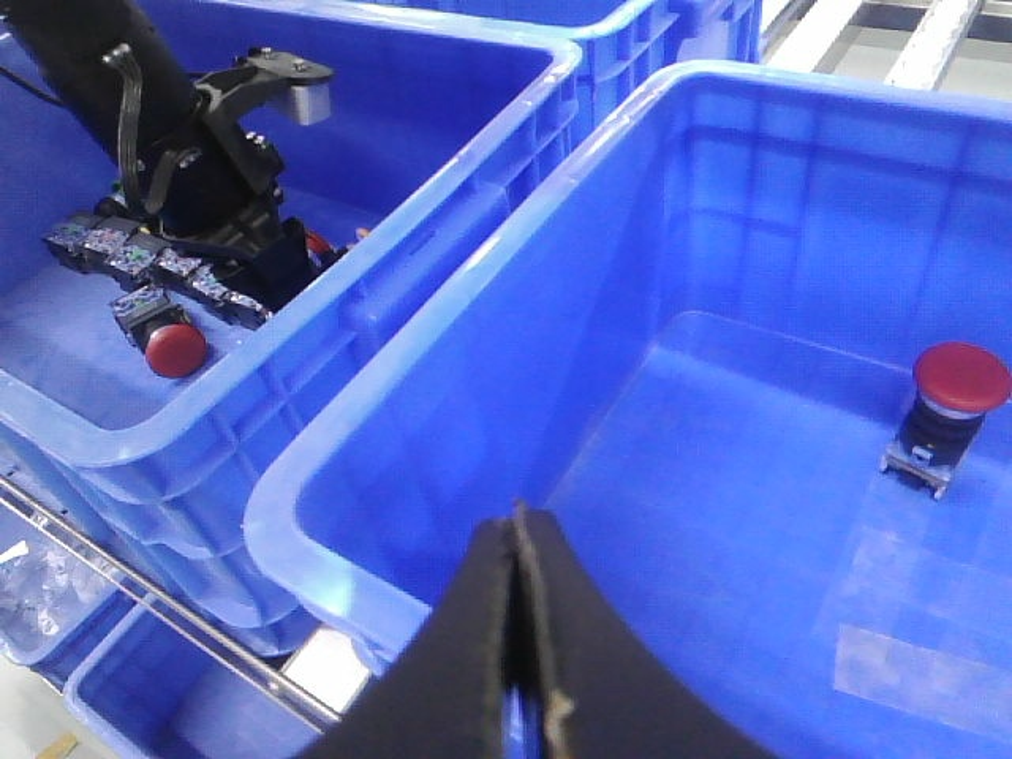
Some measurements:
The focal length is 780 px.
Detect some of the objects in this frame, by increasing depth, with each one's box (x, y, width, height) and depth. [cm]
1. red and black cylinder: [897, 342, 115, 124]; 34.3 cm
2. black metal part: [897, 397, 88, 69]; 36.7 cm
3. blue plastic bin: [247, 63, 765, 696]; 47.6 cm
4. blue plastic bin: [0, 0, 580, 629]; 52.1 cm
5. black metal part: [150, 247, 54, 44]; 57.0 cm
6. black metal part: [43, 213, 60, 59]; 60.9 cm

